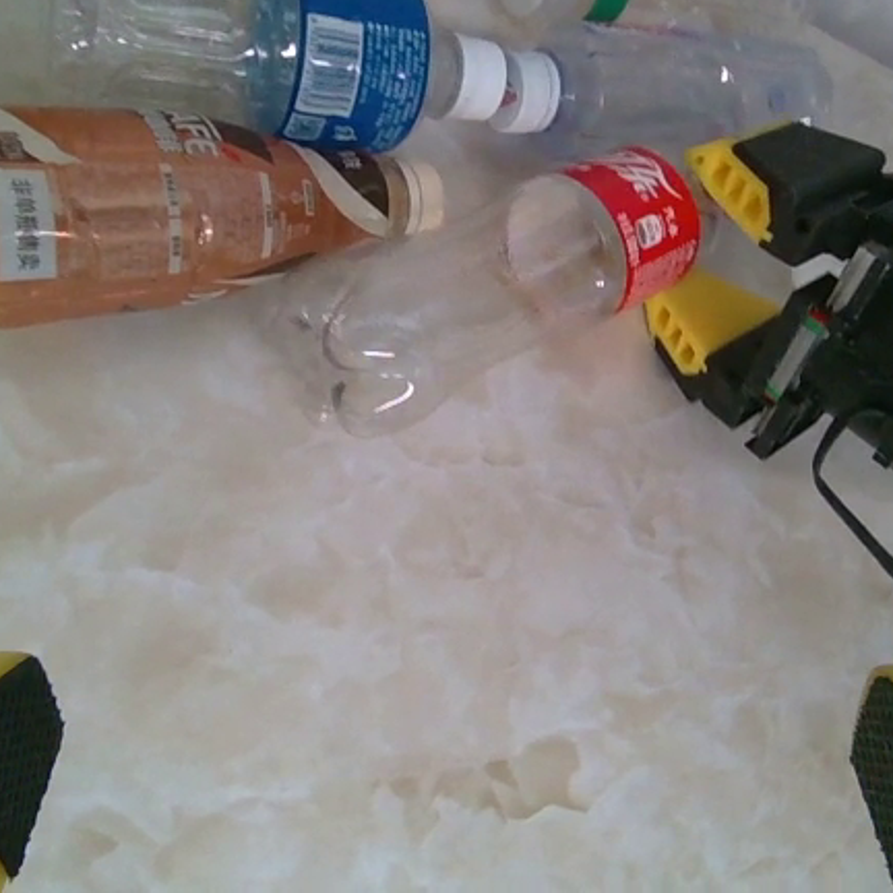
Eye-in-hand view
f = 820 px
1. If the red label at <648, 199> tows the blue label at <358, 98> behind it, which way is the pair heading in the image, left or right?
Right.
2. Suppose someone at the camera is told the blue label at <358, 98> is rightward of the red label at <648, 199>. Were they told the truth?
No.
